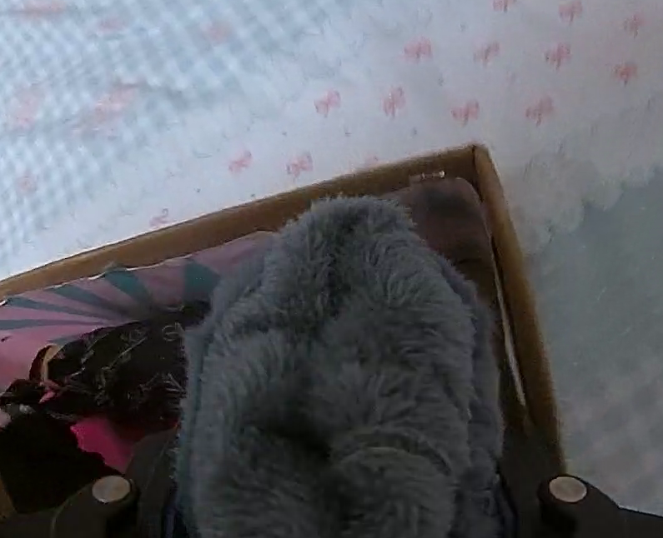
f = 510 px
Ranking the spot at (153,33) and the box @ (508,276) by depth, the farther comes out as the spot at (153,33).
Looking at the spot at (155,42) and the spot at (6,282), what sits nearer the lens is the spot at (6,282).
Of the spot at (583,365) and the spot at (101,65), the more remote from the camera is the spot at (101,65).
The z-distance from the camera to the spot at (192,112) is 303 millimeters.
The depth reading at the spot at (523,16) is 243 millimeters.
